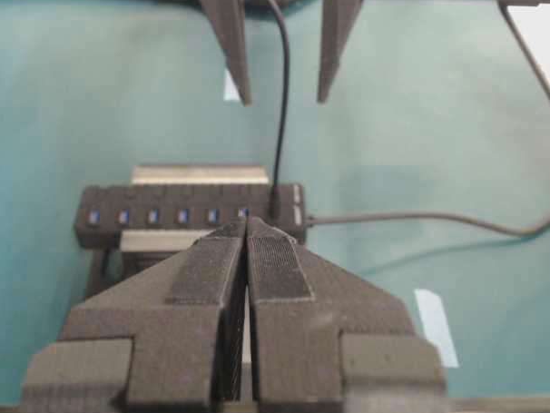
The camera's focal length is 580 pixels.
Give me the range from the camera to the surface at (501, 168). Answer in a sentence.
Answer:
The range from the camera to the surface at (501, 168) is 51.5 cm.
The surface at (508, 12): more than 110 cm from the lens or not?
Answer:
no
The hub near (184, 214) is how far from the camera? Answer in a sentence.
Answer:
The estimated depth of the hub near (184, 214) from the camera is 40.8 cm.
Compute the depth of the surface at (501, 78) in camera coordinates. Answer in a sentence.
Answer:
The surface at (501, 78) appears at a camera distance of 60.3 cm.
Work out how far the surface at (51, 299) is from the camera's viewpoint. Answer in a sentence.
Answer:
The camera is separated from the surface at (51, 299) by 40.8 cm.
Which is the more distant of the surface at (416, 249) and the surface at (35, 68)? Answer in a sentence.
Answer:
Comparing the surface at (35, 68) and the surface at (416, 249), the more distant object is the surface at (35, 68).
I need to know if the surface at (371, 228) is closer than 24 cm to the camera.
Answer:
no
